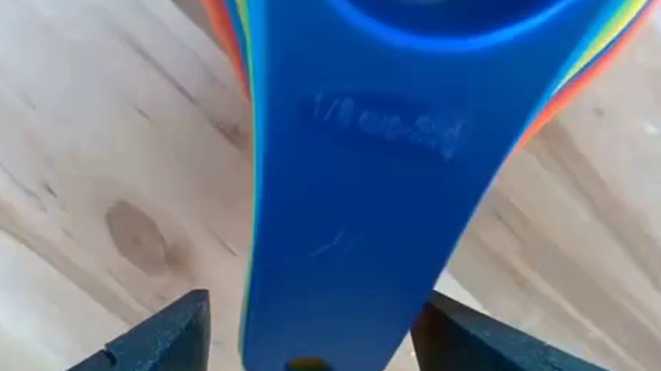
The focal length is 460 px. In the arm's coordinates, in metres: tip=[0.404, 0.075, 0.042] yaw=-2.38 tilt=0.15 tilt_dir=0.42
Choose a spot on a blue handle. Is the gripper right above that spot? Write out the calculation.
Blue handle: at (356, 215)
Going straight down, the gripper lands at: (316, 307)
Error right in the image ≈ 0.006 m
Error up in the image ≈ 0.028 m
Image right, in the arm's axes = (cos(yaw), sin(yaw)) = (cos(-2.38), sin(-2.38)) = (-0.724, -0.690)
Image up, in the arm's axes = (-sin(yaw), cos(yaw)) = (0.690, -0.724)
Move = error right * image right + error up * image up = 0.006 * (-0.724, -0.690) + 0.028 * (0.690, -0.724) = (0.015, -0.024) m
New position = tip + move = (0.404, 0.075) + (0.015, -0.024) = (0.419, 0.051) m
Distance to move = sqrt(0.015^2 + (-0.024)^2) = 0.028 m
Lined up (within 0.02 m)? 0.028 >= 0.02, so no
